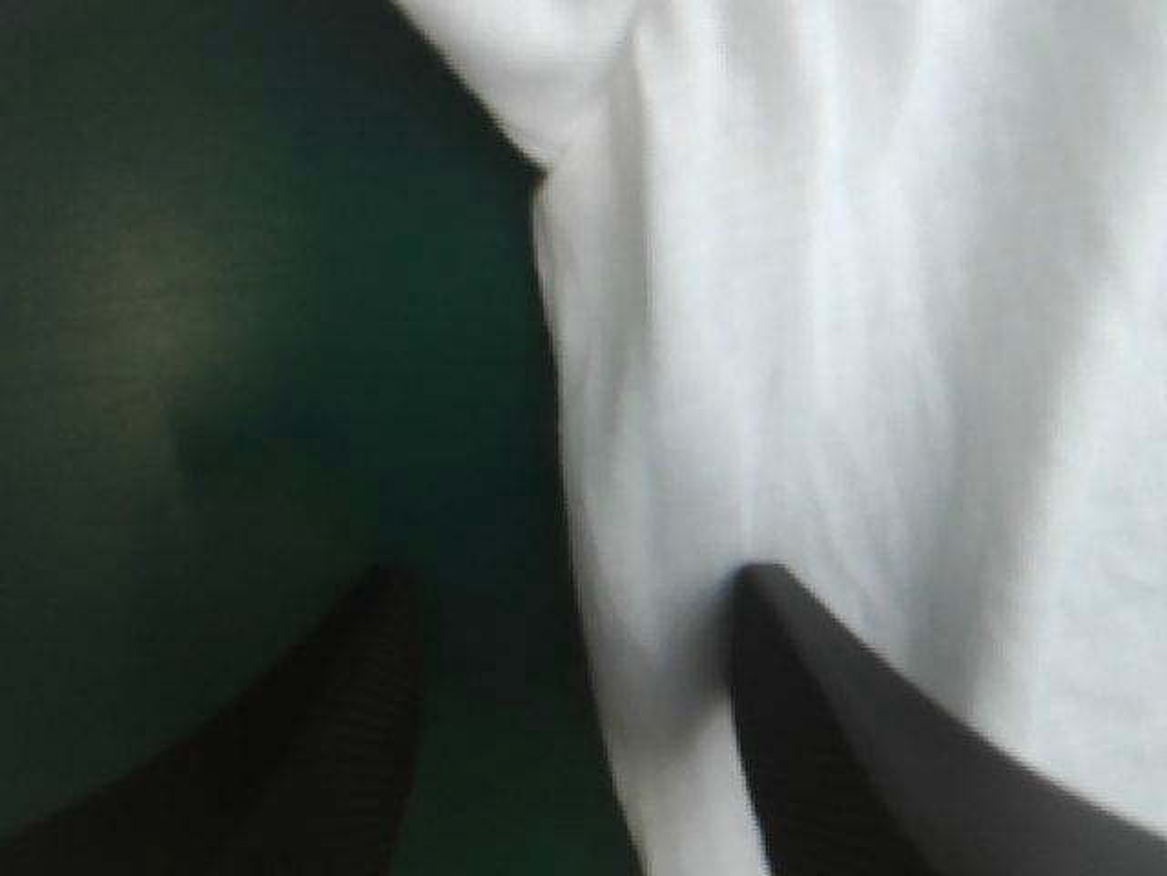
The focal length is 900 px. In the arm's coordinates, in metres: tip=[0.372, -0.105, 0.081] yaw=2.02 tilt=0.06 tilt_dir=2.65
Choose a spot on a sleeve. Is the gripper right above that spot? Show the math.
Sleeve: at (533, 59)
Going straight down, the gripper lands at: (586, 620)
Gap right in the image ≈ -0.005 m
Gap up in the image ≈ 0.071 m
Image right, in the arm's axes = (cos(yaw), sin(yaw)) = (cos(2.02), sin(2.02)) = (-0.434, 0.901)
Image up, in the arm's axes = (-sin(yaw), cos(yaw)) = (-0.901, -0.434)
Move = gap right * image right + gap up * image up = -0.005 * (-0.434, 0.901) + 0.071 * (-0.901, -0.434) = (-0.062, -0.035) m
Target = tip + move = (0.372, -0.105) + (-0.062, -0.035) = (0.310, -0.140) m
Length of the move = sqrt((-0.062)^2 + (-0.035)^2) = 0.071 m
Lined up (within 0.02 m)? 0.071 >= 0.02, so no
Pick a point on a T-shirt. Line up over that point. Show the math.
T-shirt: at (852, 236)
Going straight down, the gripper lands at: (586, 620)
Gap right in the image ≈ 0.033 m
Gap up in the image ≈ 0.051 m
Image right, in the arm's axes = (cos(yaw), sin(yaw)) = (cos(2.02), sin(2.02)) = (-0.434, 0.901)
Image up, in the arm's axes = (-sin(yaw), cos(yaw)) = (-0.901, -0.434)
Move = gap right * image right + gap up * image up = 0.033 * (-0.434, 0.901) + 0.051 * (-0.901, -0.434) = (-0.060, 0.008) m
Target = tip + move = (0.372, -0.105) + (-0.060, 0.008) = (0.312, -0.097) m
Length of the move = sqrt((-0.060)^2 + 0.008^2) = 0.061 m
Lined up to begin with (within 0.02 m)? 0.061 >= 0.02, so no
